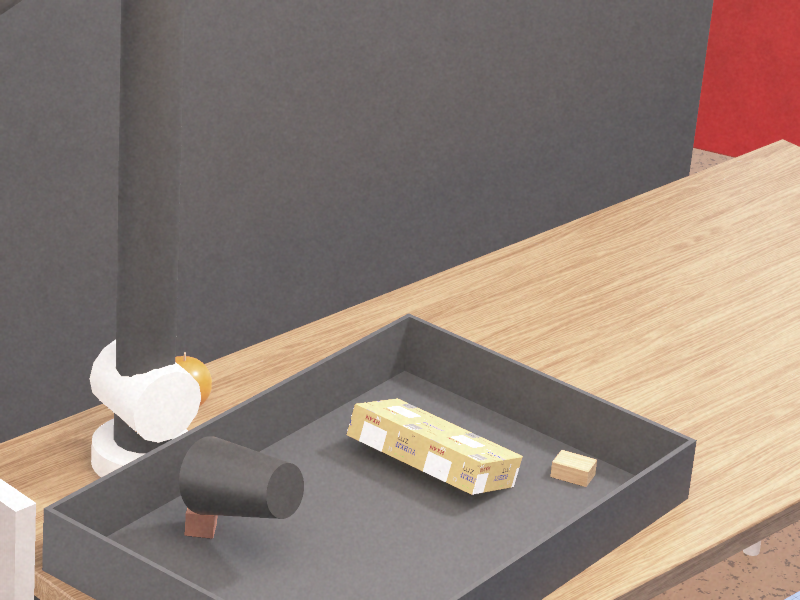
**Question:** How much distance separates the camera from the cup seen at (238, 481), in meters? A rough figure will do. Number only.
**Answer:** 2.9

**Question:** What's the z-distance of the block seen at (573, 468) from the camera, in meters? A rough figure will do. Number only.
**Answer:** 3.1

**Question:** Looking at this photo, what's the depth of the box seen at (434, 446), in meters? A rough figure will do. Number only.
**Answer:** 3.1

**Question:** Looking at this photo, what's the depth of the spot at (517, 27), in meters? A rough figure will do. Number only.
**Answer:** 3.7

**Question:** What's the camera depth reading for the spot at (533, 382), in meters? A rough figure will do. Number only.
**Answer:** 3.2

